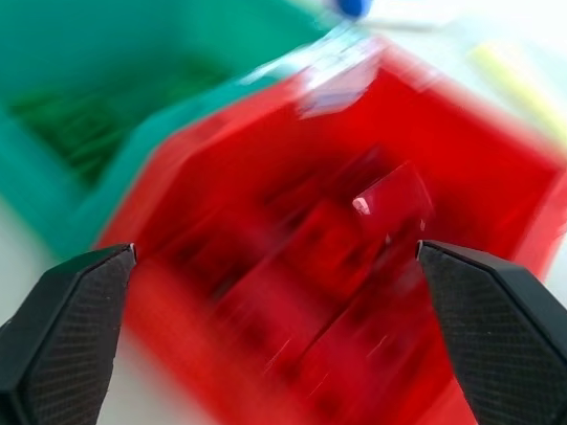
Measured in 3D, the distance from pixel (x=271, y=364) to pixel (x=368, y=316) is 0.048 m.
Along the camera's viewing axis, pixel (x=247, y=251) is 0.169 m out.
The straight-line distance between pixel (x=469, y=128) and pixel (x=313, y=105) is 0.078 m.
